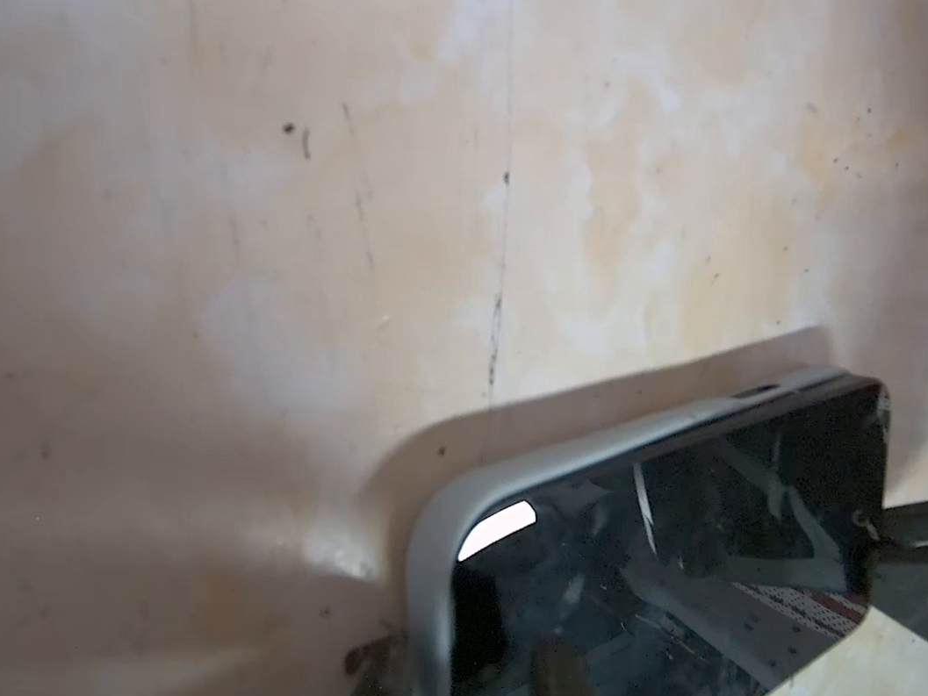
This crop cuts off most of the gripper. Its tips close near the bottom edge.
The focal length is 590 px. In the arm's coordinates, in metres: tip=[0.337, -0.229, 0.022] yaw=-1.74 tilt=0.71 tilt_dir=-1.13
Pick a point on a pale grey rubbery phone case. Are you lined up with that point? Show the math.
Pale grey rubbery phone case: pixel (431, 638)
Spot straight below the gripper: (465, 679)
Error right in the image ≈ -0.005 m
Error up in the image ≈ 0.007 m
Image right, in the arm's axes = (cos(yaw), sin(yaw)) = (cos(-1.74), sin(-1.74)) = (-0.168, -0.986)
Image up, in the arm's axes = (-sin(yaw), cos(yaw)) = (0.986, -0.168)
Move = error right × image right + error up × image up = -0.005 × (-0.168, -0.986) + 0.007 × (0.986, -0.168) = (0.008, 0.004) m
Goal = tip + move = (0.337, -0.229) + (0.008, 0.004) = (0.345, -0.225) m
Distance to move = √(0.008² + 0.004²) = 0.009 m
Lined up (within 0.02 m)? 0.009 < 0.02, so yes
